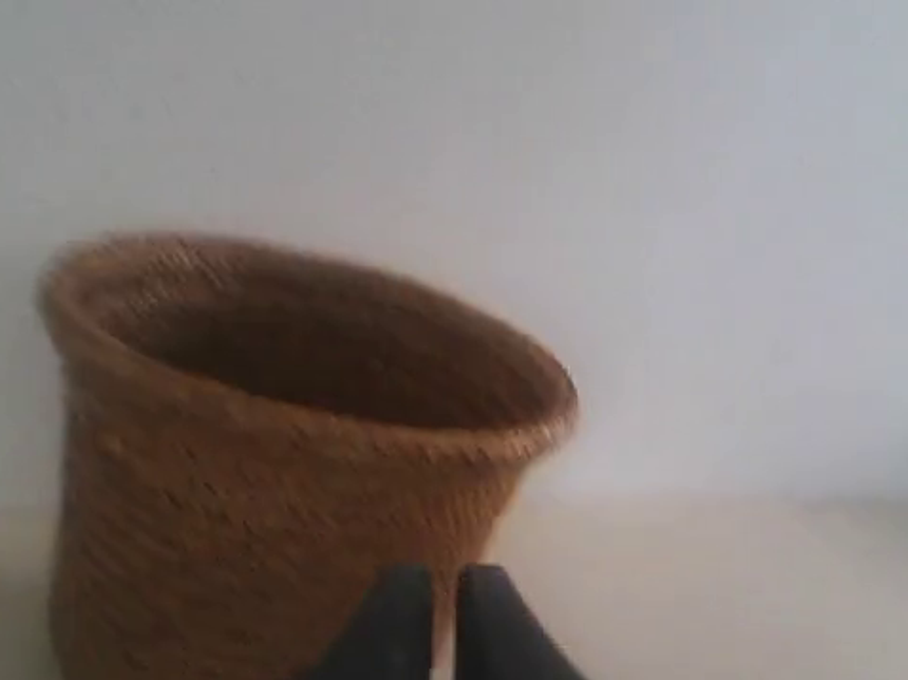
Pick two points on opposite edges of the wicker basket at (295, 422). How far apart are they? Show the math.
Physical size: about 20.0 cm
Edge pixels: (63, 513), (508, 500)
Apparent size = sqrt((508 - 63)^2 + (513 - 500)^2) = 445 px
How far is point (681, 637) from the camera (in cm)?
70.4
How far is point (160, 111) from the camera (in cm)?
52.5
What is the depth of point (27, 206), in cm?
52.1
